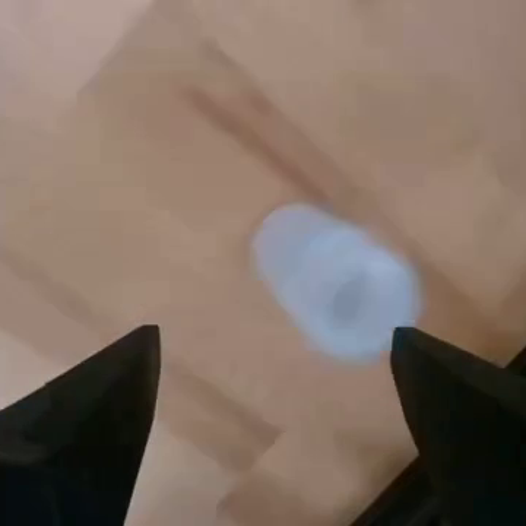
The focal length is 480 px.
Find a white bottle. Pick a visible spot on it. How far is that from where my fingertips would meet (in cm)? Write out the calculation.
Where the fingertips would meet: pixel (284, 343), depth ≈ 10.9 cm
White bottle: pixel (345, 287), depth ≈ 18.7 cm
Ahead = object depth − fingertip depth = 18.7 − 10.9 = 7.8 cm
Right of the fingertips ≈ 3.2 cm
Down from the fingertips ≈ -0.9 cm
Distance = √(ahead² + right² + down²) = √(7.8² + 3.2² + (-0.9)²) = 8.5 cm
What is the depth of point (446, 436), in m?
0.085
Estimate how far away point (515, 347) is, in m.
0.213
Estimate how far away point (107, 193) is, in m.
0.159
